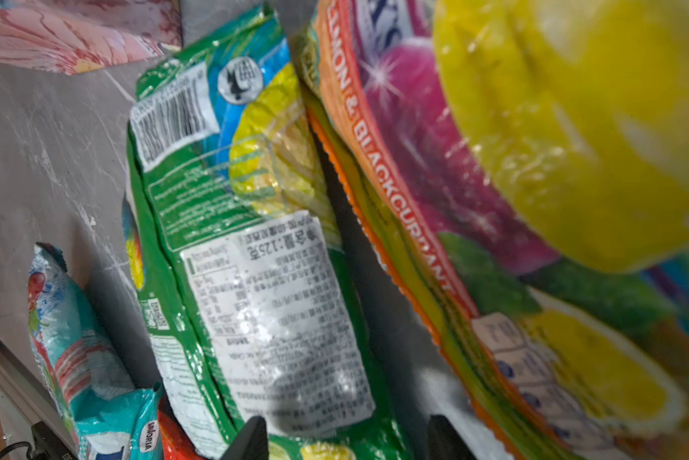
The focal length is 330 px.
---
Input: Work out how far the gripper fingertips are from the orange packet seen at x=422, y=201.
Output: 0.066 m.
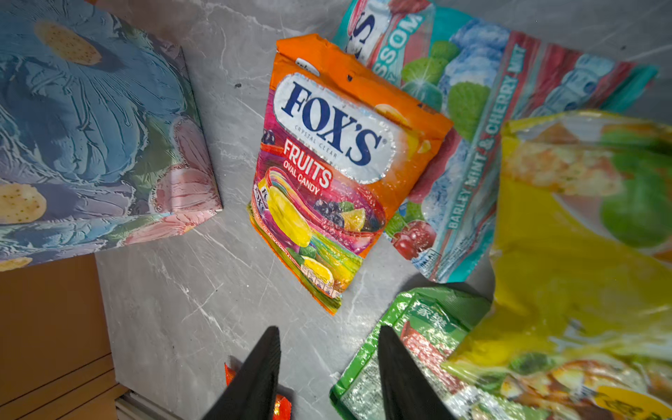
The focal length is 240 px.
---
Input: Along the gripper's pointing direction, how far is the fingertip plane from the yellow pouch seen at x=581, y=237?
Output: 0.009 m.
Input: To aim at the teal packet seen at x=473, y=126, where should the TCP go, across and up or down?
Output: Right: 0.070 m / up: 0.068 m.
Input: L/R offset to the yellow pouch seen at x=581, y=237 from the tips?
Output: Right: 0.091 m.
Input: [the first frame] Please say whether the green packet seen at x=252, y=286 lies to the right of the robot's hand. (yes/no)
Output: No.
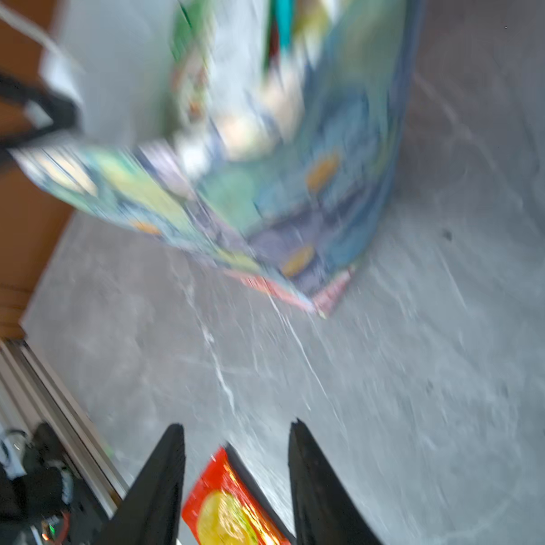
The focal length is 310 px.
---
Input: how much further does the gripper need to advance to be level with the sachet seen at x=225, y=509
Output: 0.114 m.
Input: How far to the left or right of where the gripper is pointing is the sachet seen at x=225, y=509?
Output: Left: 0.013 m.
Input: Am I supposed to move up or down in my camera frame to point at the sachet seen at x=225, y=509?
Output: Down.
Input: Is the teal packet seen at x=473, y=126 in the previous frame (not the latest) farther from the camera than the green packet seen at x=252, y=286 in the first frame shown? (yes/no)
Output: Yes.
